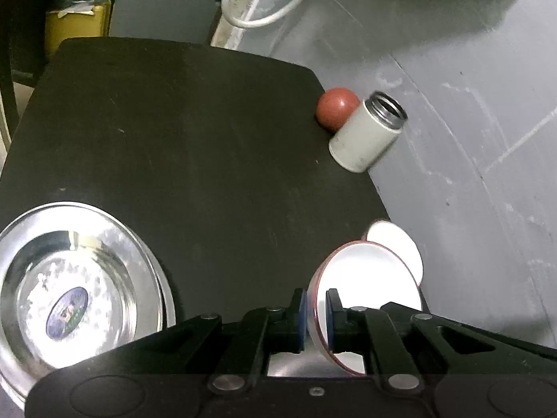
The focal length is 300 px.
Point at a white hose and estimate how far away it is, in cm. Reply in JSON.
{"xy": [281, 14], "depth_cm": 54.5}
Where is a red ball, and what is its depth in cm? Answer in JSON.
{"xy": [337, 107], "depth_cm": 40.9}
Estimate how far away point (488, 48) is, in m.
0.269
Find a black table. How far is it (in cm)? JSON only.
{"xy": [186, 141], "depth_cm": 30.2}
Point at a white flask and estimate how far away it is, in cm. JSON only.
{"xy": [368, 134], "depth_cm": 37.2}
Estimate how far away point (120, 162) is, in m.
0.247
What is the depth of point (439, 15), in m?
0.310
